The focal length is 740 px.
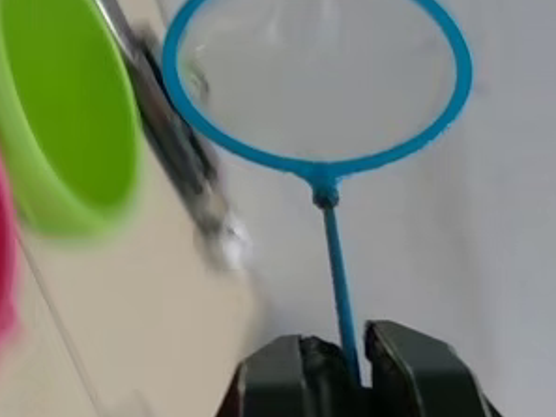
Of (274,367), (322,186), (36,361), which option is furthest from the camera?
(36,361)

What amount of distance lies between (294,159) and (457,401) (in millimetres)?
101

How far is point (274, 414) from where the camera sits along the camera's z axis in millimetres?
69

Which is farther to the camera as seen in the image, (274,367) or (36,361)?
(36,361)

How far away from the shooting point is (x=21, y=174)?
0.877 feet

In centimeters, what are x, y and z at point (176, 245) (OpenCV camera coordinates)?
(-8.1, 3.0, 58.5)

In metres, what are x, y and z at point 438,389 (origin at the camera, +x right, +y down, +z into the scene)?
(0.015, 0.017, 0.069)

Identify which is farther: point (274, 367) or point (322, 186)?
point (322, 186)

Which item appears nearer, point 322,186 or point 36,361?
point 322,186

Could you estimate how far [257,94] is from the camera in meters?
0.176

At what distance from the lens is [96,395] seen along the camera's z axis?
1.379 feet

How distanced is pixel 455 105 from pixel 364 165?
2.8cm

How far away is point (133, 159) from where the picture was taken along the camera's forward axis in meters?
0.360

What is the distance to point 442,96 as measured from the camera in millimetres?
175

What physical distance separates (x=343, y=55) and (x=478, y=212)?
579 mm

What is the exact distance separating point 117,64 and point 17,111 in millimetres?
99

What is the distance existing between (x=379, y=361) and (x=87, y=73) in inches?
11.83

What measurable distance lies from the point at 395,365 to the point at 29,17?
0.981 feet

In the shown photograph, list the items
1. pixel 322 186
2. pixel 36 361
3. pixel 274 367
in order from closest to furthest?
1. pixel 274 367
2. pixel 322 186
3. pixel 36 361

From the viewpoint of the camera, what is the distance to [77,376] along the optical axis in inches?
15.99

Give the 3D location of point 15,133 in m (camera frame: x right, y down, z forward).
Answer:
(-0.091, -0.026, 0.258)

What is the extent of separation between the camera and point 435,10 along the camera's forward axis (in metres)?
0.191

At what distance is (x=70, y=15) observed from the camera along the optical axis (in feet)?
1.107
